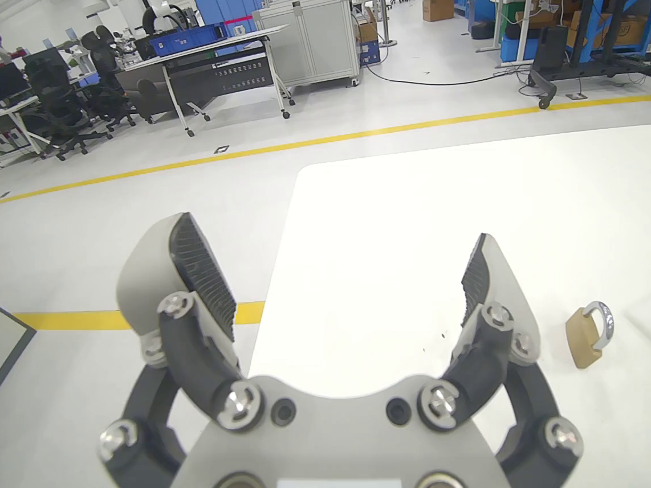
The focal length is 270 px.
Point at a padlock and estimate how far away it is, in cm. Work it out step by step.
Position in the image: (588, 335)
Edges: (582, 307), (599, 357)
Apparent size = √((599 - 582)² + (357 - 307)²) = 53 px
Actual size ≈ 4.3 cm
Distance = focal length · actual size / apparent size = 270 · 4.3 / 53 = 21.9 cm
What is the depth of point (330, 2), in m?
2.547
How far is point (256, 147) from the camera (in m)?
2.317
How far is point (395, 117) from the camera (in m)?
2.292
